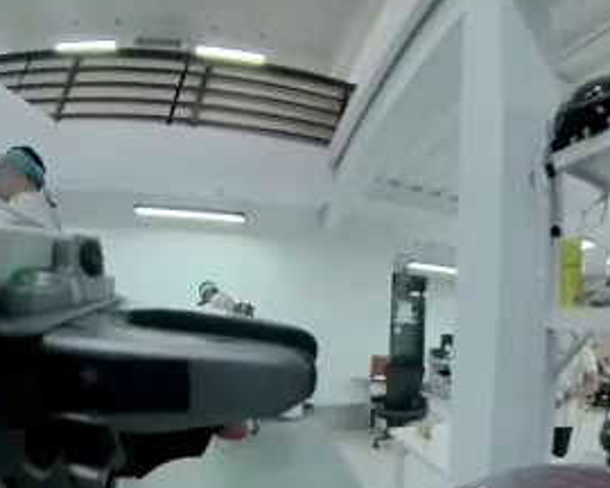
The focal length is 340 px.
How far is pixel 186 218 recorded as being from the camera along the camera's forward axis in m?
4.368

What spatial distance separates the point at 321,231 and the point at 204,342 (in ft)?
14.407

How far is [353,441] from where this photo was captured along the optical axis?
3.506m

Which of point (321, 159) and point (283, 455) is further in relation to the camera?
point (321, 159)

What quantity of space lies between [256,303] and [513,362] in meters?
3.740

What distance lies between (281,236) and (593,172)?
3.868 metres

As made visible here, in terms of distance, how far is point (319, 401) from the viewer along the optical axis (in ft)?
13.341

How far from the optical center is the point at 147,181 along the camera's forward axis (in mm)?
3831

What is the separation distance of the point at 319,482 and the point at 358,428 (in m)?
2.046

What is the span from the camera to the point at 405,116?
1969mm

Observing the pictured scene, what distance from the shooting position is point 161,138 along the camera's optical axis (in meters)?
3.458

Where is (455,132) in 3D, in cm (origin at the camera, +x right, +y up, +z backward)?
(101.7, 86.0, -235.9)

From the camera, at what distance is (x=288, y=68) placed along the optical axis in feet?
11.707

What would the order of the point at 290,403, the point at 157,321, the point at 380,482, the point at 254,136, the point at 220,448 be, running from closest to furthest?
the point at 290,403, the point at 157,321, the point at 380,482, the point at 220,448, the point at 254,136

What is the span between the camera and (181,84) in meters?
3.481

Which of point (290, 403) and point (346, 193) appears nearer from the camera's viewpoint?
point (290, 403)

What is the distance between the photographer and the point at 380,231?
180.63 inches

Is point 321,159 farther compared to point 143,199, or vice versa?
point 143,199

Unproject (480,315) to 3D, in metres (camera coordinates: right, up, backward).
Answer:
(0.444, -0.173, -0.791)

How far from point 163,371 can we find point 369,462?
11.575 feet

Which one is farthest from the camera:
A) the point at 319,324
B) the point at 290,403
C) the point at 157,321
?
the point at 319,324

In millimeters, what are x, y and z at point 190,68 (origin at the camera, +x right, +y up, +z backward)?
(-1172, 1703, -3524)

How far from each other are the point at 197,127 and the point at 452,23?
2600mm
